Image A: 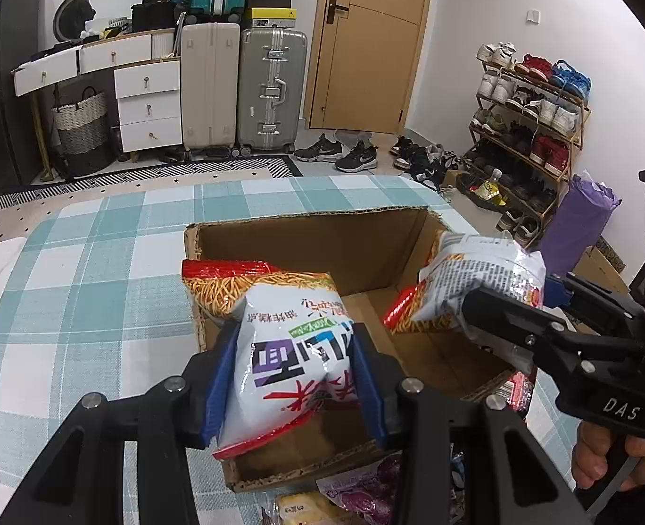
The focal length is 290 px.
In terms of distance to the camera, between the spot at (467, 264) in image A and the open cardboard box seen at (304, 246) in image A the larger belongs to the open cardboard box seen at (304, 246) in image A.
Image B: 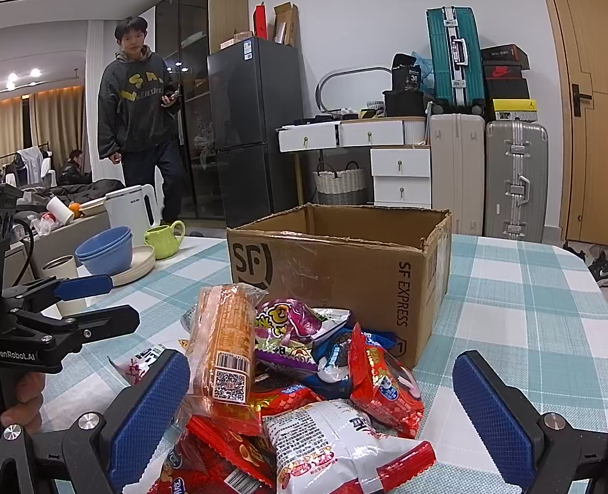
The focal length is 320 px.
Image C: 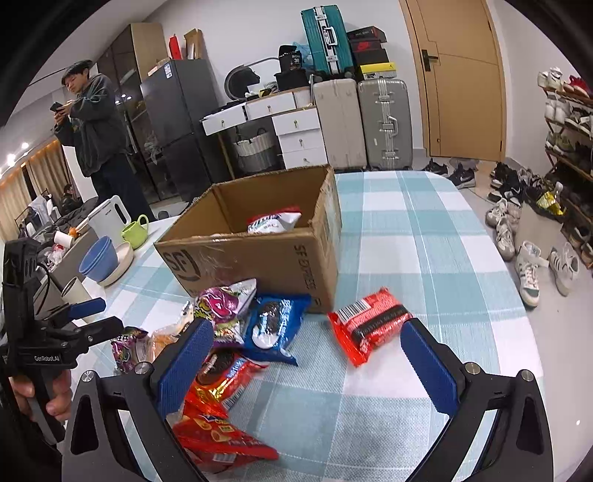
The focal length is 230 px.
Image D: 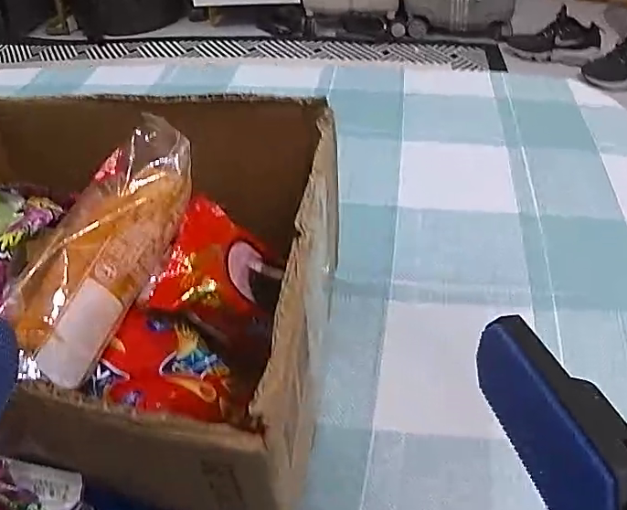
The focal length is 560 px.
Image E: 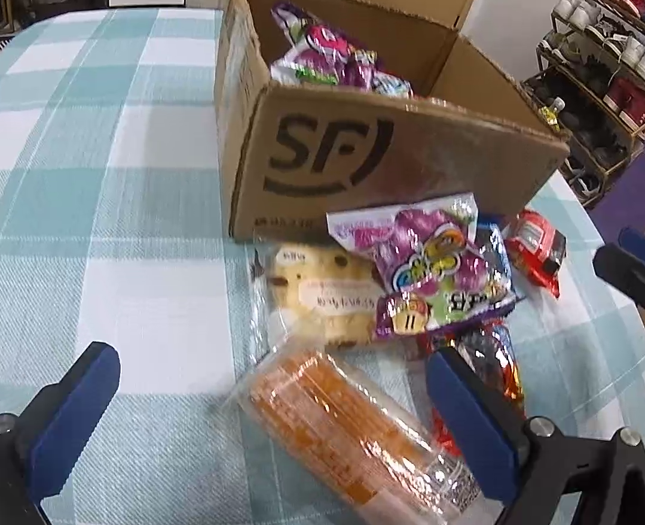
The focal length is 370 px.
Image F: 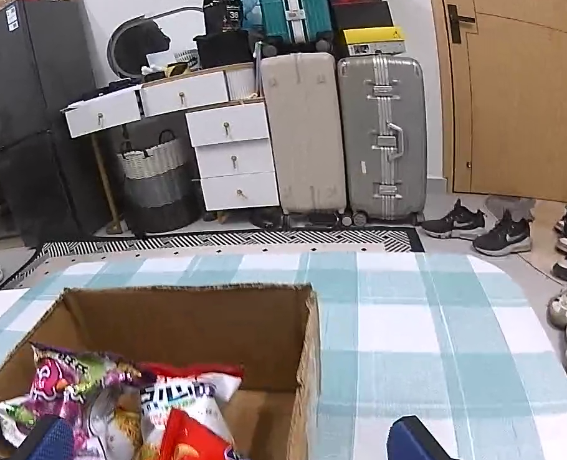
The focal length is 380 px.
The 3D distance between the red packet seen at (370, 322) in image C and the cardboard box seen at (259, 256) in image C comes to 11.0 cm.
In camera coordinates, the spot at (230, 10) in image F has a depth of 143.9 cm.
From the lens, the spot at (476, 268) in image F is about 43.7 cm away.
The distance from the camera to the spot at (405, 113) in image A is 224.4 cm.
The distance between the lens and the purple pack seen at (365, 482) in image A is 13.4 cm.
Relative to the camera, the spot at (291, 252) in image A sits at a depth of 21.3 cm.
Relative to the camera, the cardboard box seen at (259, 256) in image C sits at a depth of 19.3 cm.
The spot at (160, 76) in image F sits 166.0 cm from the camera.
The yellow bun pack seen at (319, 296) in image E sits 18.4 cm from the camera.
